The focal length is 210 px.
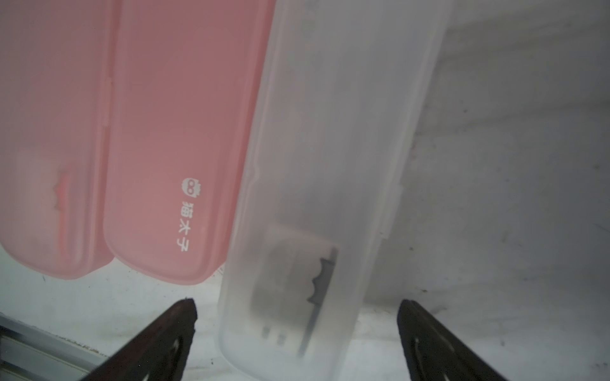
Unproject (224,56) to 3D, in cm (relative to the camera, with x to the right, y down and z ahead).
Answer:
(-3.5, -6.0, 10.3)

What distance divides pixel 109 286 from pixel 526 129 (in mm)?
259

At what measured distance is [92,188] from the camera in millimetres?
125

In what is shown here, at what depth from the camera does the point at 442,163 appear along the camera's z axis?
0.352 feet

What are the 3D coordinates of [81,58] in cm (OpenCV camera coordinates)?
(-11.6, -6.6, 11.4)

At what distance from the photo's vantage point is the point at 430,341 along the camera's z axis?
0.258 ft

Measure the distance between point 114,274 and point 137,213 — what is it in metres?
0.062

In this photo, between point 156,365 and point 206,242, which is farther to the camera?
point 206,242

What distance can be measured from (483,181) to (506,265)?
0.042 m

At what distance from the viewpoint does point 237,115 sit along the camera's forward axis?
10.5 centimetres

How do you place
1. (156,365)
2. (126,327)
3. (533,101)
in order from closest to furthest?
(156,365)
(533,101)
(126,327)

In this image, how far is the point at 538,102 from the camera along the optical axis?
9.8 centimetres

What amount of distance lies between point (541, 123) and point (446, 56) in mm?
52

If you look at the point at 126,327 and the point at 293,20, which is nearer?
the point at 293,20

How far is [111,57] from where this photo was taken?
11.3 cm

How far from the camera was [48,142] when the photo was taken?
12.2cm

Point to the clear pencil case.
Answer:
(329, 158)

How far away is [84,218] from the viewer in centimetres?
12.7
